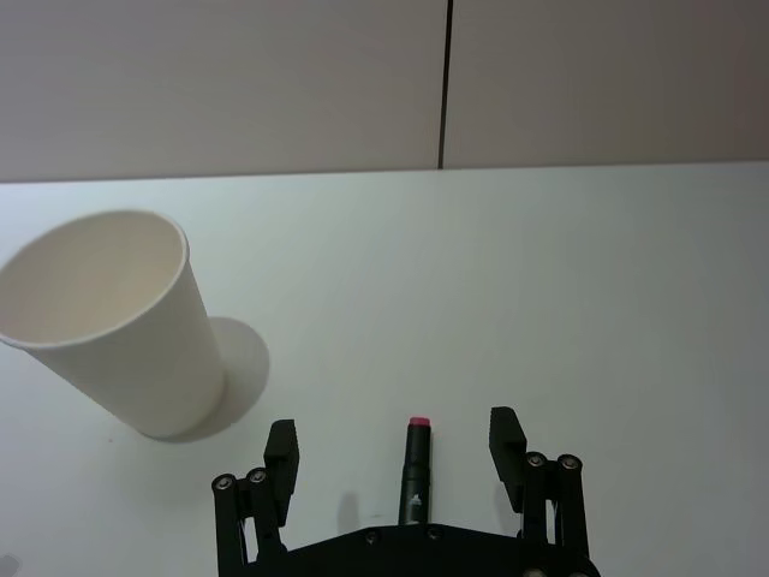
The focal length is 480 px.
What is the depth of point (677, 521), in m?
0.283
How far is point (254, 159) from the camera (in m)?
0.470
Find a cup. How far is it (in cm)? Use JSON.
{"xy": [120, 326], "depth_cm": 21.1}
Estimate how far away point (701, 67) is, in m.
0.400
